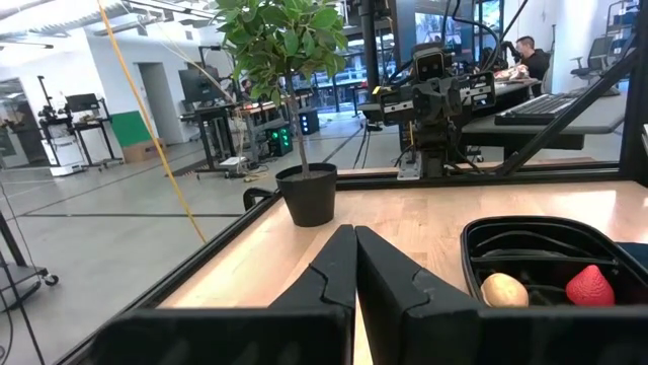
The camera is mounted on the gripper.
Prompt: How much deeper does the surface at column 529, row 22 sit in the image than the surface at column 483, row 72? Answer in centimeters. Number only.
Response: 375

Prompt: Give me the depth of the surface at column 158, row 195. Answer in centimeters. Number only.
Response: 421

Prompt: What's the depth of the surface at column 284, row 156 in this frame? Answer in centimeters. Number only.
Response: 542

